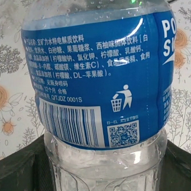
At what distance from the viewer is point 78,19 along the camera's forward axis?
0.070 metres

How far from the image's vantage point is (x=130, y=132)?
80 mm

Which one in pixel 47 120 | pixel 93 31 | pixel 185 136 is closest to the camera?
pixel 93 31

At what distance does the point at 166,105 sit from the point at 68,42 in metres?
0.046

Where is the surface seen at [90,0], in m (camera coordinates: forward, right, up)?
(0.075, -0.002, 0.031)

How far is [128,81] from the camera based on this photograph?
0.073 meters

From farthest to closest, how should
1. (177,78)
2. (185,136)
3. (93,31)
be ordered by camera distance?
(177,78)
(185,136)
(93,31)

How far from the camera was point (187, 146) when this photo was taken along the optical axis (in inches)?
13.61

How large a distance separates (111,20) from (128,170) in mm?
56

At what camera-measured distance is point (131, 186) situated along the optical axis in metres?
0.092

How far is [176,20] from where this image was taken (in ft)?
1.361

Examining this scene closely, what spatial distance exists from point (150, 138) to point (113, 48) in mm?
39

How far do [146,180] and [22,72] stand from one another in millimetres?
321

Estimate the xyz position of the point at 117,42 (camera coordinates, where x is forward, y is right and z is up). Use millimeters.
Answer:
(69, 7, 16)

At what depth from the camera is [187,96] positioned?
0.371 m

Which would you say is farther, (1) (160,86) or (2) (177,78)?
(2) (177,78)

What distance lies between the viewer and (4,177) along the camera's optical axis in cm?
6.7

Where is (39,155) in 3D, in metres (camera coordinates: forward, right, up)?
(0.098, -0.025, -0.027)

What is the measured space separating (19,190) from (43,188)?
25 millimetres

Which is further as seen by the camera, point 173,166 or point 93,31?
point 173,166

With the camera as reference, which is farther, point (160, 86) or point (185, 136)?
point (185, 136)

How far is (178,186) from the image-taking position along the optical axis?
0.281 ft
